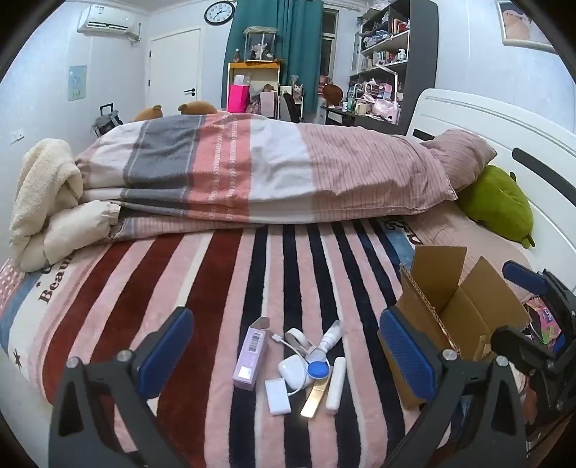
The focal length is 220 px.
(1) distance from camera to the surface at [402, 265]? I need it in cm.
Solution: 24.0 centimeters
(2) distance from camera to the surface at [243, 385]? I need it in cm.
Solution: 23.8 centimeters
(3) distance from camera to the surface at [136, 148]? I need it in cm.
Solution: 47.3 centimeters
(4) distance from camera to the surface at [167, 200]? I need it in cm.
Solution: 48.1 centimeters
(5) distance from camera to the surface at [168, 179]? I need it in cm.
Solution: 47.6 centimeters
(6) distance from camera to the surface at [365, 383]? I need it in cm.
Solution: 26.7 centimeters
